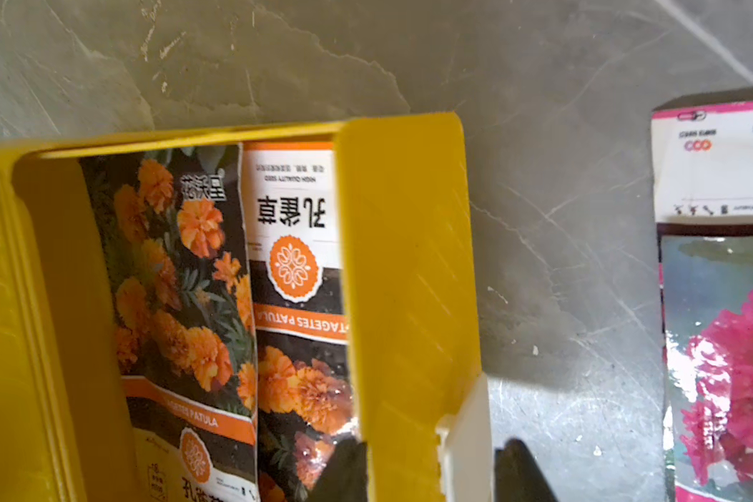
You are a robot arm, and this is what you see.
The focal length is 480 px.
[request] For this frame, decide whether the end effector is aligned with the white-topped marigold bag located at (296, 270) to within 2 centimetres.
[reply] no
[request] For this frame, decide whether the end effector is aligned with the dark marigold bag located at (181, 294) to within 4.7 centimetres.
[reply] no
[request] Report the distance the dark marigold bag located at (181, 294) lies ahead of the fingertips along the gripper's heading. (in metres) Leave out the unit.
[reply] 0.106
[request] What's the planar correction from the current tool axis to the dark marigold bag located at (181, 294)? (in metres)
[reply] 0.105 to the left; 0.044 down
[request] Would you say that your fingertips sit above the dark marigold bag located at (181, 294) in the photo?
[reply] no
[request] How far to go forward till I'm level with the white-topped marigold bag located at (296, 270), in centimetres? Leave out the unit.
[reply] 8.7
